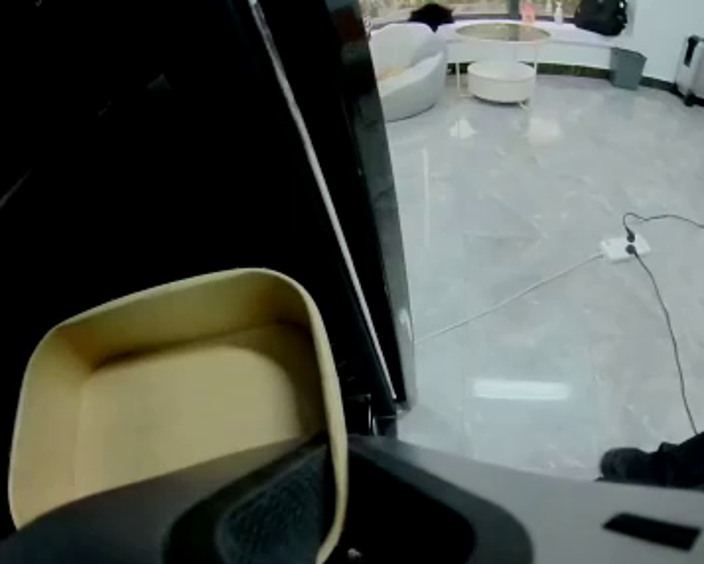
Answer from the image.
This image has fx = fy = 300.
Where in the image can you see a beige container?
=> <182, 381>
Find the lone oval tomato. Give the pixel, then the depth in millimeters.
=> I can't answer that: there isn't a lone oval tomato in the photo.
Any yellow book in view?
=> no
